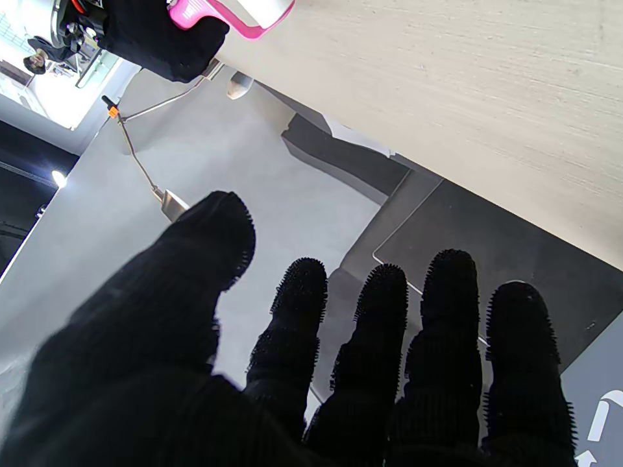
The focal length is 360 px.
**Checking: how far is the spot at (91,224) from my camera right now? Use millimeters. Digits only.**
980

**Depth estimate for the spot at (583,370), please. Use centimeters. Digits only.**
24.7

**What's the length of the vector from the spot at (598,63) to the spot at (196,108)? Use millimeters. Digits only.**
890

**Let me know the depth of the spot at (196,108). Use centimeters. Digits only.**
91.4

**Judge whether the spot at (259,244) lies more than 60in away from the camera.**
no

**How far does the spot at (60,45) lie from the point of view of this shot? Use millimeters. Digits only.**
336

